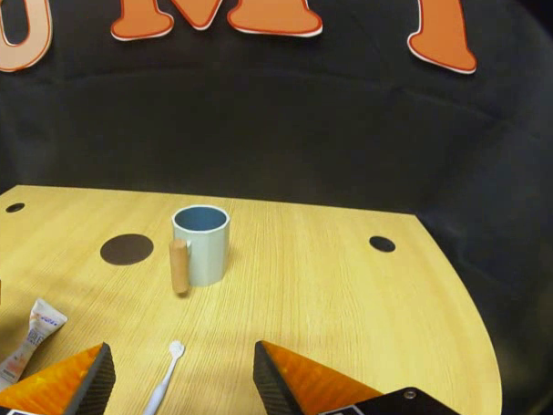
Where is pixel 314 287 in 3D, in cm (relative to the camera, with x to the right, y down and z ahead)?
(5.7, 12.0, 38.2)

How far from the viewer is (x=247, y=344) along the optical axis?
0.931 feet

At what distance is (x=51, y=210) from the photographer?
1.569 ft

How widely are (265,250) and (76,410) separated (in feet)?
1.272

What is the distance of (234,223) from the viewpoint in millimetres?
512

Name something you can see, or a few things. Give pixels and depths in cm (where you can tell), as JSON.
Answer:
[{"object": "cup", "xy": [201, 245], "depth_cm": 32.5}, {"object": "coaster", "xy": [127, 248], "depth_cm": 39.7}, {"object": "toothbrush", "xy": [152, 407]}]

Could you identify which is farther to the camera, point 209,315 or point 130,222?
point 130,222

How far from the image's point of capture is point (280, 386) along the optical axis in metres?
0.102

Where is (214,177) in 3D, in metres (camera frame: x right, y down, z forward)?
(-0.125, -0.070, 0.585)

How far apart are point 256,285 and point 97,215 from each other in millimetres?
351

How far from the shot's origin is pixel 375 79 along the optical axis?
454mm

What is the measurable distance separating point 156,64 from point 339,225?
466 millimetres

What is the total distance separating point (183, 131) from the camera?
518 mm

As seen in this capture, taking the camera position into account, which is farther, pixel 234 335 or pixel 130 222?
pixel 130 222

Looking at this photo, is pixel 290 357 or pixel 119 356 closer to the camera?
pixel 290 357

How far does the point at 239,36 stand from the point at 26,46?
0.440m

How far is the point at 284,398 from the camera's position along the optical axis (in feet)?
0.305

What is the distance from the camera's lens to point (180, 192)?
608 millimetres
